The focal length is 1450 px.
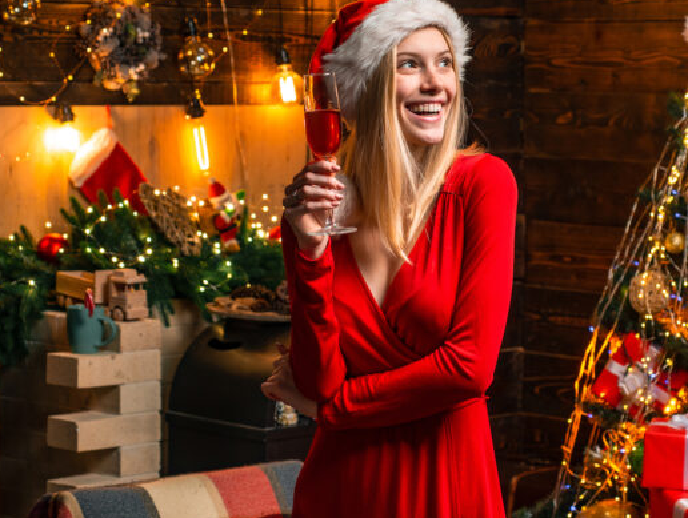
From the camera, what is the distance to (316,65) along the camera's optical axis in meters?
2.03

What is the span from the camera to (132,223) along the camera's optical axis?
4055mm

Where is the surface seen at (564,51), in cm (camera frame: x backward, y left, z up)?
(-487, -74, 70)

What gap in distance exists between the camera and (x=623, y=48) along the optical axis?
4702 mm

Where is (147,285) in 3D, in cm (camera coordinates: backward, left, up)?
(-386, 52, -7)

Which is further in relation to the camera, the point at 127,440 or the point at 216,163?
the point at 216,163

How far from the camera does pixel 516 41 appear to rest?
496 cm

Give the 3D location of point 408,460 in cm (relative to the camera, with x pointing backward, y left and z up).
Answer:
(-191, -8, -26)

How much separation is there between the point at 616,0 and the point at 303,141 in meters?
1.12

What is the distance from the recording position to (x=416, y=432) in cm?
192

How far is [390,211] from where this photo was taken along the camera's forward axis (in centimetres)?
194

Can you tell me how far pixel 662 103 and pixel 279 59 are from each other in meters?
1.22

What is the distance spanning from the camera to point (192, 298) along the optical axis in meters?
3.91

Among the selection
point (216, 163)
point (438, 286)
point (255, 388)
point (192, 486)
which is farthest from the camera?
point (216, 163)

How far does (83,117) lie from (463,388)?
8.56 feet

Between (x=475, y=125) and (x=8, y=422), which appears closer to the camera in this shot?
(x=8, y=422)

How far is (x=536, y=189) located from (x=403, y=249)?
308 cm

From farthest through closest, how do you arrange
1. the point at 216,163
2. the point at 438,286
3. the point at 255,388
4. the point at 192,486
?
the point at 216,163 → the point at 255,388 → the point at 192,486 → the point at 438,286

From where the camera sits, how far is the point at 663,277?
12.1ft

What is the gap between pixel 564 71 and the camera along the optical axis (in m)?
4.87

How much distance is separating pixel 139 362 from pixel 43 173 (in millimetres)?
761

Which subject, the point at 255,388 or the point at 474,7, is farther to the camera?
the point at 474,7

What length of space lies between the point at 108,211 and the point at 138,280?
0.42 m
